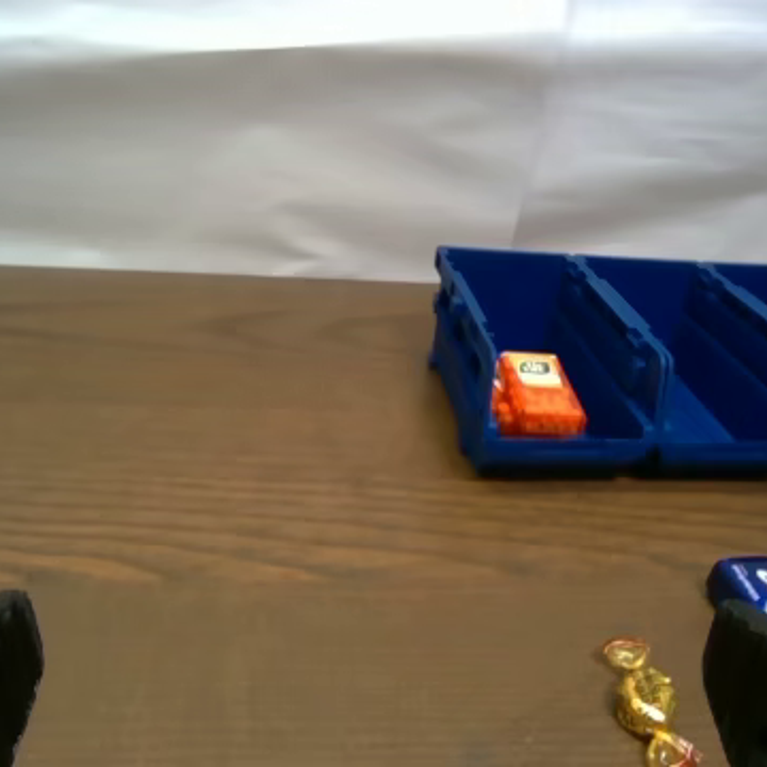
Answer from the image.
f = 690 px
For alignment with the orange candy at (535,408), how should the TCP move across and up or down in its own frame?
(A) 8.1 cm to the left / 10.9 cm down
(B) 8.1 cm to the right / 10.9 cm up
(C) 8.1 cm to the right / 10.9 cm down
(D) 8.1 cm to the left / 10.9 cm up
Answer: (C) 8.1 cm to the right / 10.9 cm down
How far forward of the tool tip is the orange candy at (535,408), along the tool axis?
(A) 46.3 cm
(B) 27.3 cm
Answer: (B) 27.3 cm
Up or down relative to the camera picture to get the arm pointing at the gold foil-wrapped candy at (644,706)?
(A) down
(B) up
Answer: (A) down
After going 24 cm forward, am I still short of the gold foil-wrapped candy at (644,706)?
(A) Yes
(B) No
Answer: (B) No
